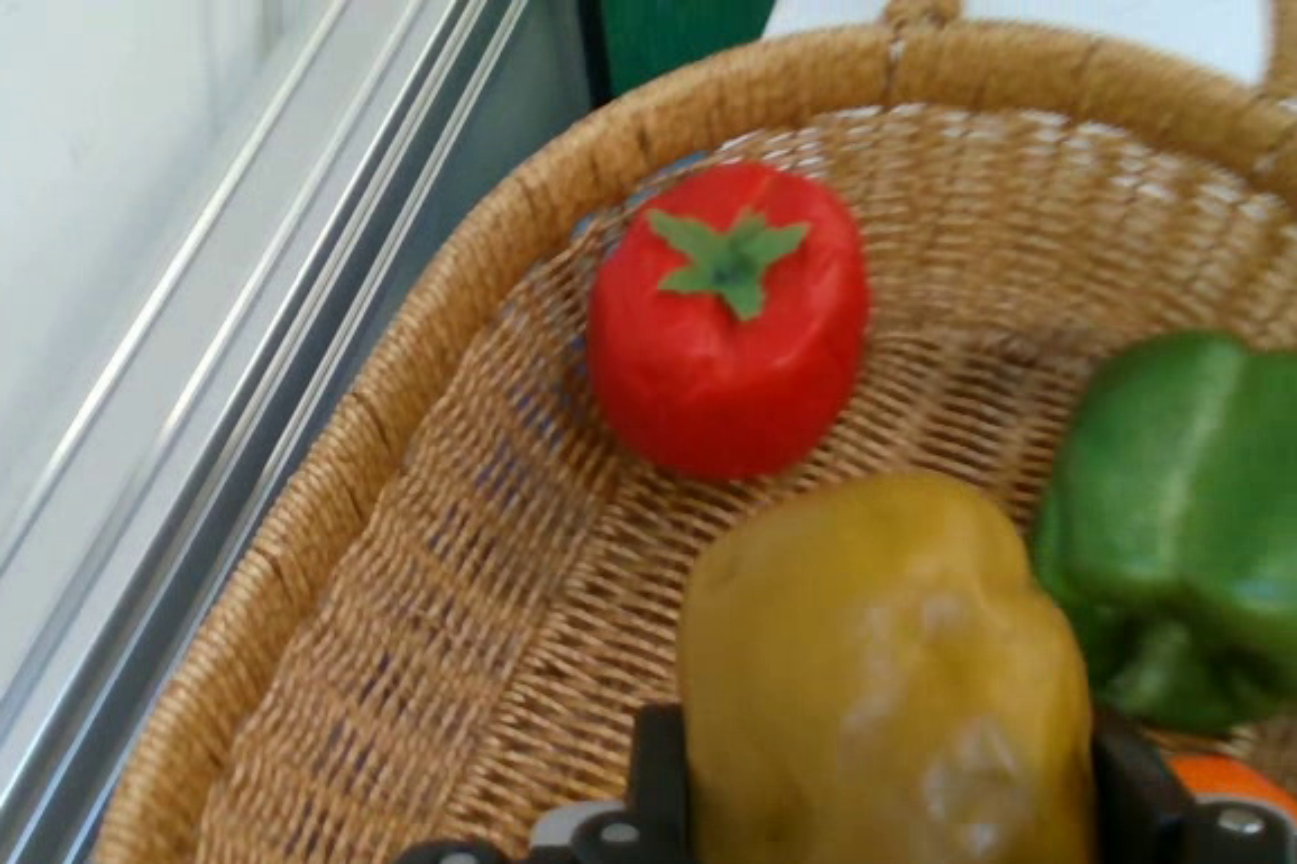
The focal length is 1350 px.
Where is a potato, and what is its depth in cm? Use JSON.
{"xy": [891, 717], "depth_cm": 14.9}
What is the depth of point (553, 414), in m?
0.369
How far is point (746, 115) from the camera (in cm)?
35.4
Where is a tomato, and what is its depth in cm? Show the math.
Location: (725, 317)
Opposite edges: (699, 475), (754, 161)
Size in the image = sqrt((754 - 699)**2 + (475 - 161)**2) = 319 px
Real size ~ 7.8 cm
Distance = focal length * real size / size in the image = 1350 * 7.8 / 319 = 33.0 cm
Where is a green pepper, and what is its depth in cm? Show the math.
Location: (1201, 528)
Opposite edges: (1184, 333), (1184, 732)
Size in the image = 732 - 333 = 399 px
Real size ~ 9.1 cm
Distance = focal length * real size / size in the image = 1350 * 9.1 / 399 = 30.8 cm
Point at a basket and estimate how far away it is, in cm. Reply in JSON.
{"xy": [330, 672], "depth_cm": 32.0}
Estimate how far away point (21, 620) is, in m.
0.417
